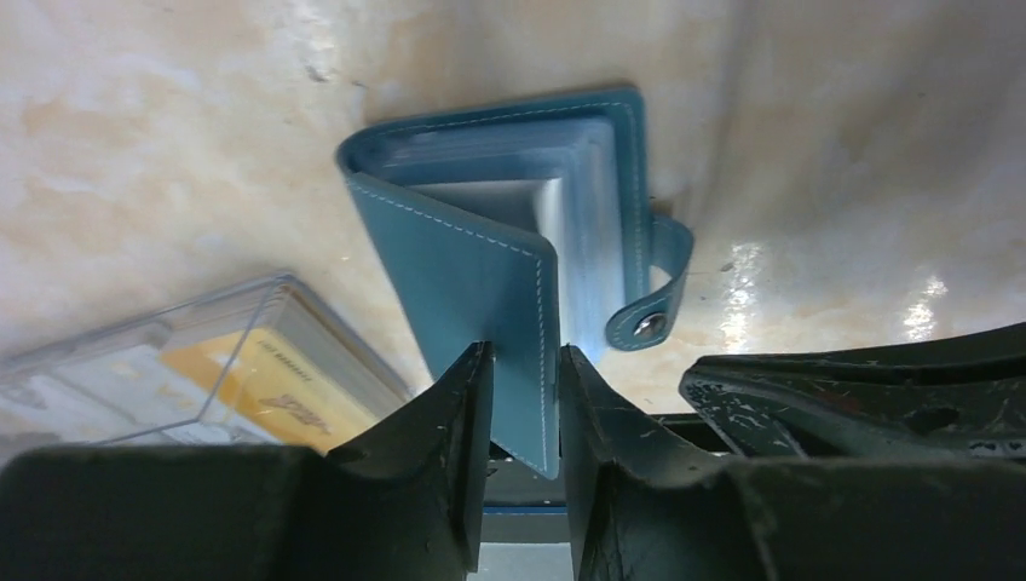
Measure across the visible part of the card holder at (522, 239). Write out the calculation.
True size ≈ 8.3 cm
Edges: (410, 324), (659, 215)
Apparent size = √((659 - 410)² + (324 - 215)²) = 272 px
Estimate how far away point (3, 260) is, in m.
0.200
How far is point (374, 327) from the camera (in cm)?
21.3
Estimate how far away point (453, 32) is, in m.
0.127
